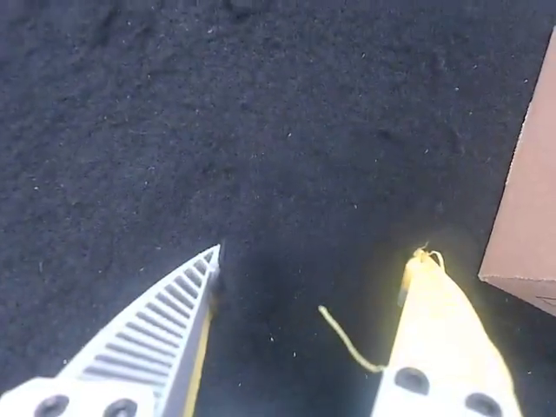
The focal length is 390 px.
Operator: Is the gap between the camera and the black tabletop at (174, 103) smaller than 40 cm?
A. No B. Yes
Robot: B. Yes
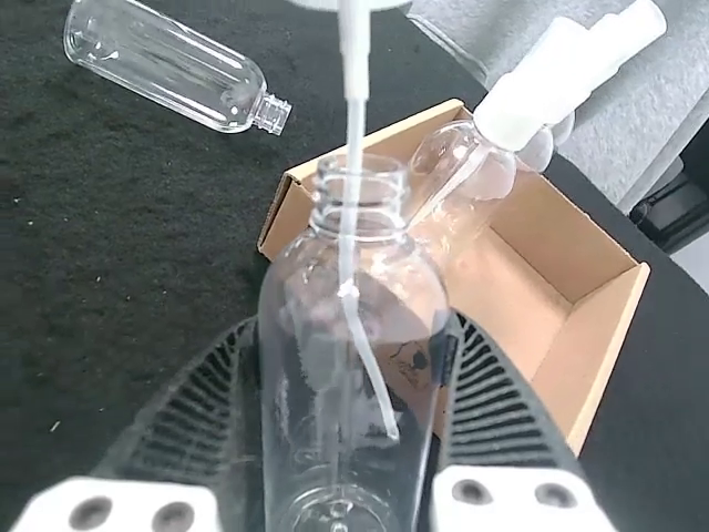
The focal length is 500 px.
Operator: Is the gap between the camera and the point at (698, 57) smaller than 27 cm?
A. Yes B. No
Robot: B. No
